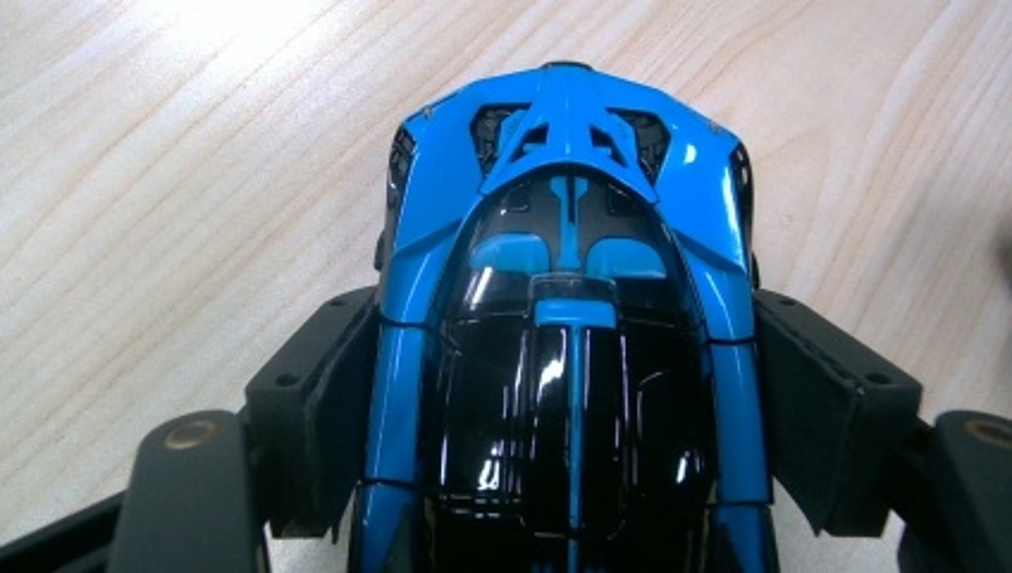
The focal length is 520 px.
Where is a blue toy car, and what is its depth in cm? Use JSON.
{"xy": [566, 459], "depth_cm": 6.7}
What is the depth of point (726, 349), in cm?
7.7
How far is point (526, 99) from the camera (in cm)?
8.9
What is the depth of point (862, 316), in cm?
11.3
